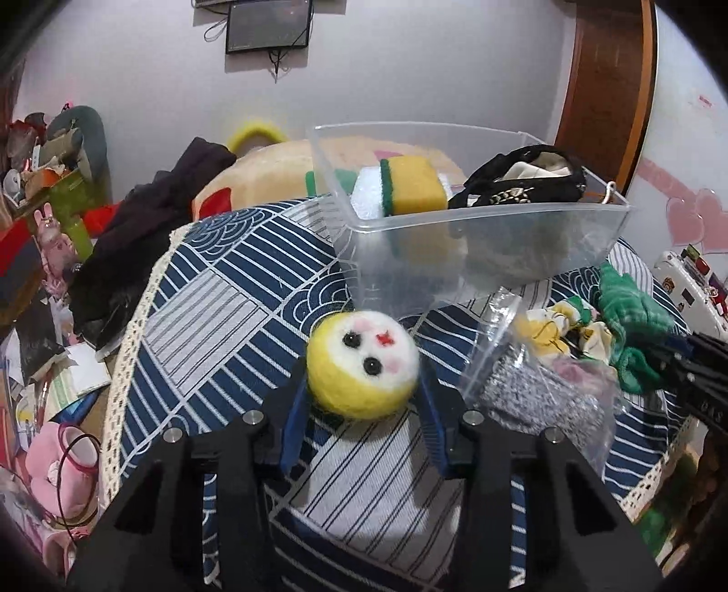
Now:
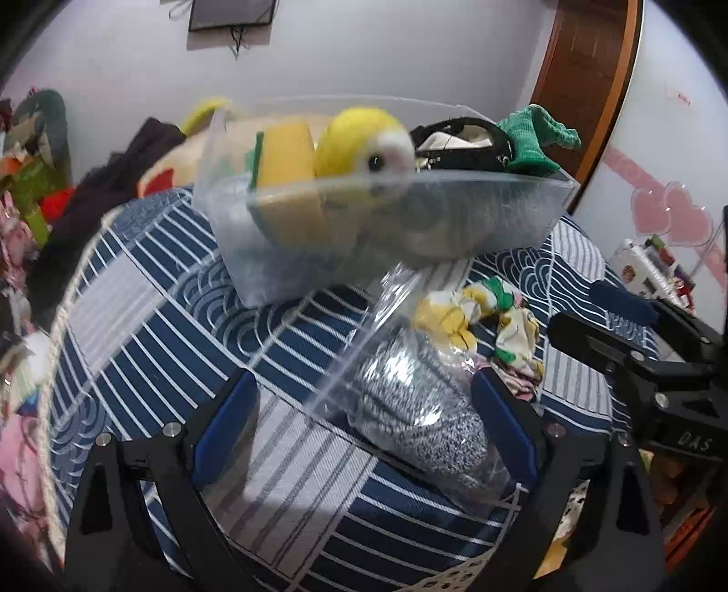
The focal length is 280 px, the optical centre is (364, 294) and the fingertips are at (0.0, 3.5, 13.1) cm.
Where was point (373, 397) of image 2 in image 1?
[499, 410]
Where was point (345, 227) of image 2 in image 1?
[457, 252]
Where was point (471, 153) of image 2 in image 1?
[557, 182]
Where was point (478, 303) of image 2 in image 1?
[567, 318]
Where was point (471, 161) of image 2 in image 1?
[559, 190]
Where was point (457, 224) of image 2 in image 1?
[543, 248]
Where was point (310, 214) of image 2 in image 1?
[437, 240]
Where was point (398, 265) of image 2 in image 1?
[501, 288]
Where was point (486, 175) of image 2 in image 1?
[573, 204]
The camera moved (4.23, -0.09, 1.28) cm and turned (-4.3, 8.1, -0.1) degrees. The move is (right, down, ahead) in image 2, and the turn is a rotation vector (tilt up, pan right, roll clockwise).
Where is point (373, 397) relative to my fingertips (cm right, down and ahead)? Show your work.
In image 1: (499, 410)
Lens distortion: too large to triangulate
Depth ~ 10.0 cm
Right of the camera ~ 0.4 cm
Down from the camera ~ 3.9 cm
From the fingertips = (right, down, depth) - fingertips = (0.4, 3.9, 10.0) - (0.0, 3.5, 13.1) = (0.4, 0.4, -3.1) cm
Between the fingers? maybe
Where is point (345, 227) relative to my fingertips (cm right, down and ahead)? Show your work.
In image 1: (457, 252)
Lens distortion: too large to triangulate
Depth ~ 12.5 cm
Right of the camera = (x - centre x) * depth / focal length = (345 - 364) * 12.5 / 280 = -0.8 cm
Down from the camera = (y - centre y) * depth / focal length = (227 - 294) * 12.5 / 280 = -3.0 cm
From the fingertips = (right, down, depth) - fingertips = (-0.8, -3.0, 12.5) - (0.0, 3.5, 13.1) = (-0.8, -6.5, -0.6) cm
Between the fingers? no
